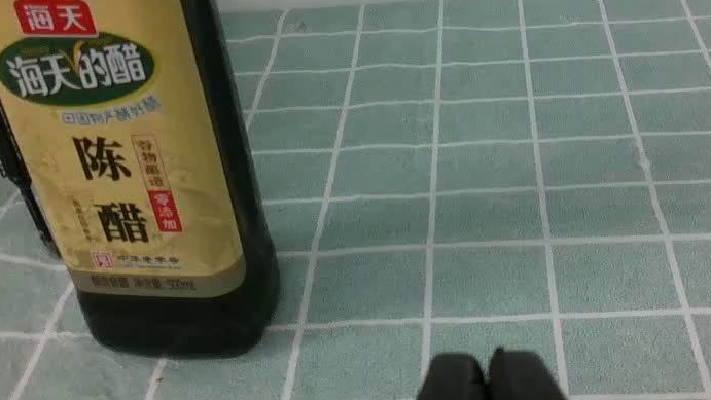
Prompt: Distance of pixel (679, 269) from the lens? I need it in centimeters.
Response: Roughly 35 cm.

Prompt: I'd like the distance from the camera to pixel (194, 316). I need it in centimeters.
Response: Roughly 34 cm.

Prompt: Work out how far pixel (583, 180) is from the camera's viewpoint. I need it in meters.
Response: Roughly 0.41 m.

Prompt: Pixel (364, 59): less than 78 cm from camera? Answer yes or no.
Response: Yes.

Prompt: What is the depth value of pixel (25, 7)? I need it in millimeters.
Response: Roughly 266 mm.

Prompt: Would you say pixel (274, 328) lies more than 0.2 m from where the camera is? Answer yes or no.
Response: Yes.

